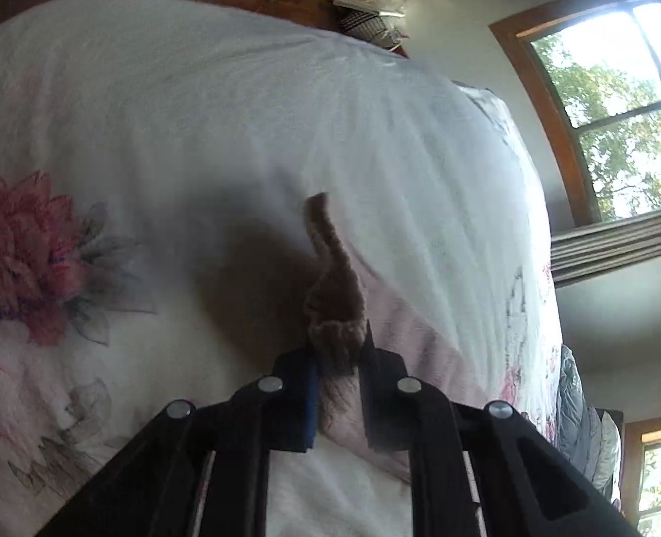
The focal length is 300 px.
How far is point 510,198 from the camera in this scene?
1.599ft

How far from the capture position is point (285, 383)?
8.2 centimetres

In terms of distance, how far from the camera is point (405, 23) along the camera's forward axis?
150.3 centimetres

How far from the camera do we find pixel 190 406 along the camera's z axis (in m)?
0.07

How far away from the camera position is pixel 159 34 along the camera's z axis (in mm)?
118

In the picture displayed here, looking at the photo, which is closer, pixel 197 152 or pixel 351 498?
pixel 197 152

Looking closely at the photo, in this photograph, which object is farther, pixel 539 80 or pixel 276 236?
pixel 539 80

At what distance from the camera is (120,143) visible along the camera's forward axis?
10.4cm

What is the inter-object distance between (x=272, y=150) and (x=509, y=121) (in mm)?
1107

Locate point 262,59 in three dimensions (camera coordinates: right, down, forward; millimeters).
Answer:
(-50, -149, 171)

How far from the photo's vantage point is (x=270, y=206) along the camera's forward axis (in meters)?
0.16

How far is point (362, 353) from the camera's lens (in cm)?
9.8

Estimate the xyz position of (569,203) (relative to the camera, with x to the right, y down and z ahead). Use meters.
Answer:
(1.546, -0.403, 1.438)

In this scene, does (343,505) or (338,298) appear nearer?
(338,298)

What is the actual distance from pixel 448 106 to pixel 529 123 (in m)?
1.60

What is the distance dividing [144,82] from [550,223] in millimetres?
2141

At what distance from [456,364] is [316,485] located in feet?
0.58

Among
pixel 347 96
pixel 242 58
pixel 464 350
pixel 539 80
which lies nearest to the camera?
pixel 242 58

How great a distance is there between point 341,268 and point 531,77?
2.05 m

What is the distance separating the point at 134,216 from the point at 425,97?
0.38m

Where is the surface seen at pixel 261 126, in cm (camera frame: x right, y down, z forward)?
(-4.2, -8.5, 16.2)

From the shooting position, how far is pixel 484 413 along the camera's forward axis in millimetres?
65

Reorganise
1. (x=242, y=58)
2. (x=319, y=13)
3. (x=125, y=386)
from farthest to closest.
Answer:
(x=319, y=13), (x=242, y=58), (x=125, y=386)
